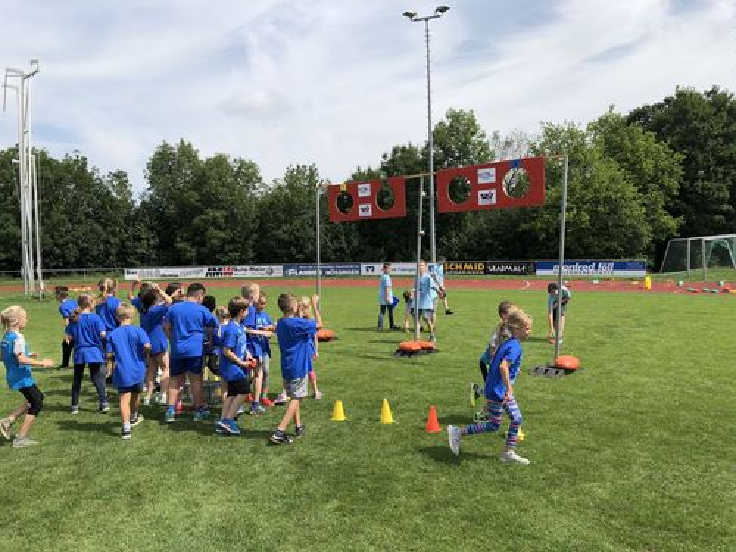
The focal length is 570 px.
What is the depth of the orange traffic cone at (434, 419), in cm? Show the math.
Endpoints: (432, 405), (432, 433)
Actual size ≈ 35.8 cm
Size in the image = 433 - 405 = 28 px
Depth = focal length * actual size / size in the image = 570 * 35.8 / 28 = 728.8 cm
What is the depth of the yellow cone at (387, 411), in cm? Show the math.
Endpoints: (383, 398), (391, 423)
Actual size ≈ 35.4 cm
Size in the image = sqrt((391 - 383)^2 + (423 - 398)^2) = 26 px
Depth = focal length * actual size / size in the image = 570 * 35.4 / 26 = 776.1 cm
